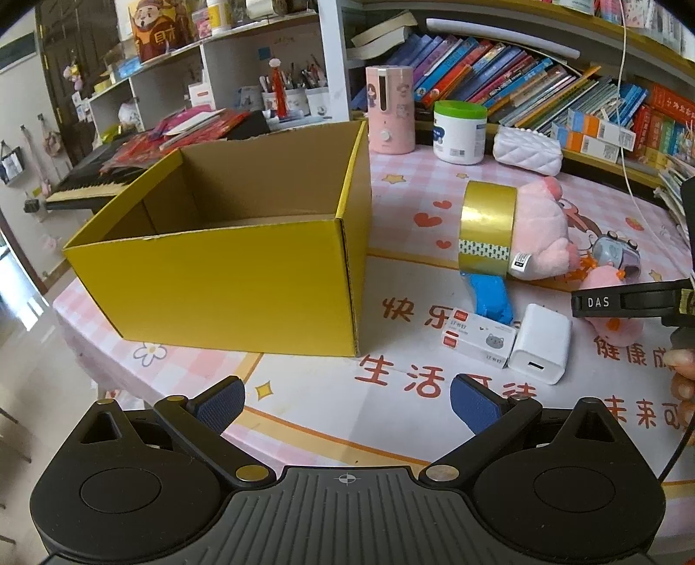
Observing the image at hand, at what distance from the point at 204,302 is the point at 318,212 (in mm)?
222

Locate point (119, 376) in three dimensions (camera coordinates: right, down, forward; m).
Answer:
(-0.253, 0.084, 0.285)

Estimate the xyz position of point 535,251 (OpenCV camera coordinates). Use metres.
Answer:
(0.142, -0.037, 0.216)

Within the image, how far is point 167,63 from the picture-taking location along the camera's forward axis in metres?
0.813

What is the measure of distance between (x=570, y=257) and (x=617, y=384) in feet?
0.379

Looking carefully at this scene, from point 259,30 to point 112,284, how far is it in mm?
889

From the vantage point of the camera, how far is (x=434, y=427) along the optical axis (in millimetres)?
198

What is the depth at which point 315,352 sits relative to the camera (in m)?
0.244

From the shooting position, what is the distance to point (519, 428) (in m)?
0.074

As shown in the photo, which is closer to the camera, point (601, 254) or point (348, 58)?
point (601, 254)

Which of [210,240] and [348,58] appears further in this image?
[348,58]

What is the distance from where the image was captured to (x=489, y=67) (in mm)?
482

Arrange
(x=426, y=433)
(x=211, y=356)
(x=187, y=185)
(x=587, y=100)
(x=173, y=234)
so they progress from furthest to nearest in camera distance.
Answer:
(x=587, y=100) → (x=187, y=185) → (x=211, y=356) → (x=426, y=433) → (x=173, y=234)

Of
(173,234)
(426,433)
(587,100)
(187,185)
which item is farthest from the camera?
(587,100)

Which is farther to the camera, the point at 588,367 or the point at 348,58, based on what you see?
the point at 348,58

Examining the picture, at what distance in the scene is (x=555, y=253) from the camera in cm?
21.0

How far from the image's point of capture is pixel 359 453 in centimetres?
19.1

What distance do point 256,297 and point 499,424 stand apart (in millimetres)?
165

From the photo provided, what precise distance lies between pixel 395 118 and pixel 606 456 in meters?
0.562

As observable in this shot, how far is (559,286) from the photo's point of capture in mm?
278

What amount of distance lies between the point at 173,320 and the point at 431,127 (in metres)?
0.570

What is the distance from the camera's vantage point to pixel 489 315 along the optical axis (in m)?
0.242

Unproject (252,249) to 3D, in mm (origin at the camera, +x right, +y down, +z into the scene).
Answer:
(-54, -28, 175)
